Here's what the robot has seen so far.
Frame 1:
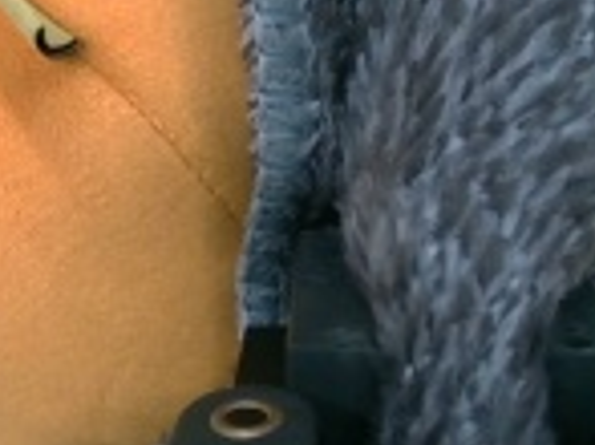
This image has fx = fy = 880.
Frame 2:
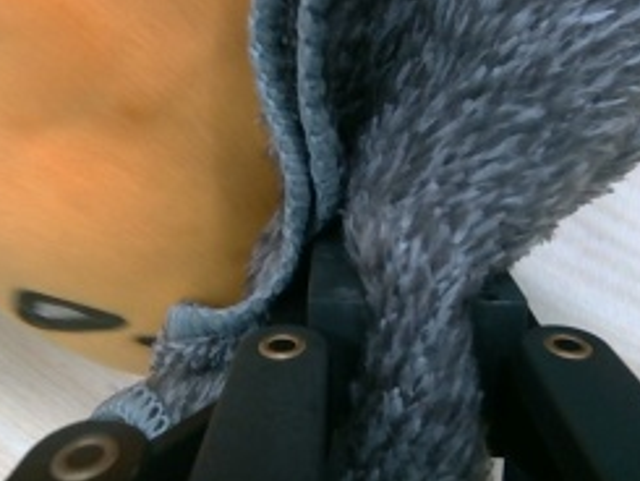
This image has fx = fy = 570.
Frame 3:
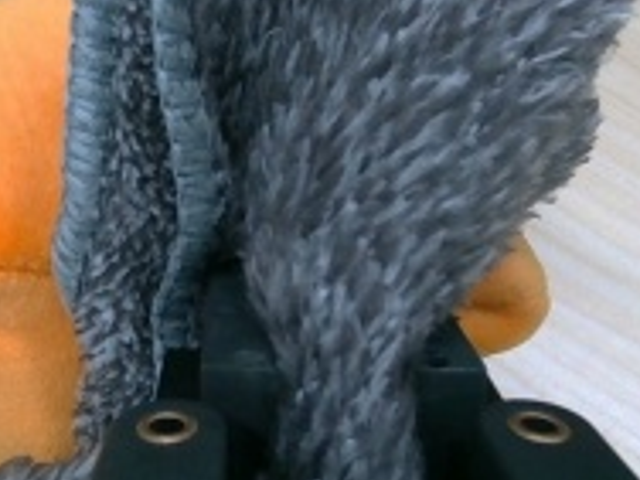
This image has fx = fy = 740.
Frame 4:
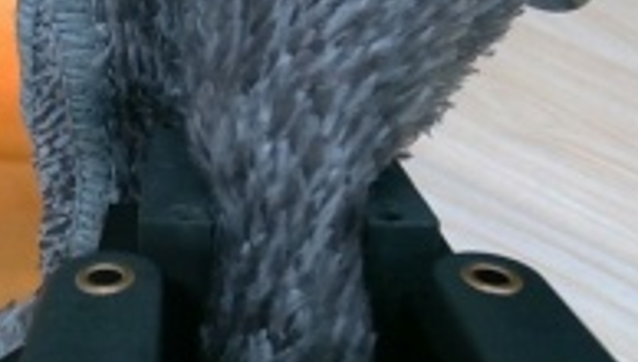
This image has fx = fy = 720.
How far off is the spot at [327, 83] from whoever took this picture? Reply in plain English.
The distance between the lens and the spot at [327, 83] is 0.080 meters.
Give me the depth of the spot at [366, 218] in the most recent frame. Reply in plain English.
The z-distance from the camera to the spot at [366, 218] in the most recent frame is 0.084 meters.
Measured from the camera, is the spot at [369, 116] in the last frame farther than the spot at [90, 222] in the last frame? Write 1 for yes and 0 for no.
0
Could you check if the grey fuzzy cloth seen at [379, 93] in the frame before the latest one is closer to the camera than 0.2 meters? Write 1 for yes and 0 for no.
1
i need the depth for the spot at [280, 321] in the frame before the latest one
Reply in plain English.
The camera is separated from the spot at [280, 321] in the frame before the latest one by 0.082 meters.
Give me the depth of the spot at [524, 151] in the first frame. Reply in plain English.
The picture puts the spot at [524, 151] in the first frame at a depth of 0.078 meters.
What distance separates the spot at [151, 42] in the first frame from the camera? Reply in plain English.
The picture puts the spot at [151, 42] in the first frame at a depth of 0.093 meters.
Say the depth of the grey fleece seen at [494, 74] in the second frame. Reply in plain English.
The grey fleece seen at [494, 74] in the second frame lies at roughly 0.072 meters from the camera.
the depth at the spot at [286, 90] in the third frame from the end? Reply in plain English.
The range from the camera to the spot at [286, 90] in the third frame from the end is 0.084 meters.
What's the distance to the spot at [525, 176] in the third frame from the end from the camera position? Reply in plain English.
The estimated depth of the spot at [525, 176] in the third frame from the end from the camera is 0.074 meters.
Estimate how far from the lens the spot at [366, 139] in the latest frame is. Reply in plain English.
The spot at [366, 139] in the latest frame appears at a camera distance of 0.083 meters.
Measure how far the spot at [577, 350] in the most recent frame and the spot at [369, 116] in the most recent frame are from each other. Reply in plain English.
The spot at [577, 350] in the most recent frame and the spot at [369, 116] in the most recent frame are 0.031 meters apart.
